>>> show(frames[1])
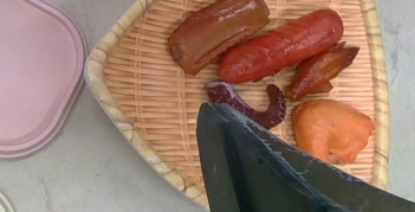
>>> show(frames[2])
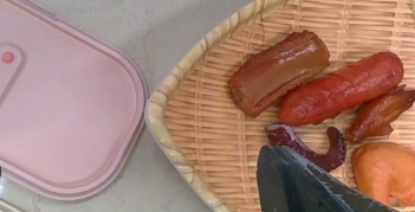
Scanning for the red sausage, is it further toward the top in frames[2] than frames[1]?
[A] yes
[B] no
B
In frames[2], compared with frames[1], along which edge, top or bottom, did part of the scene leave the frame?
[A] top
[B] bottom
B
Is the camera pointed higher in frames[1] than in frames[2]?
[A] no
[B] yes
A
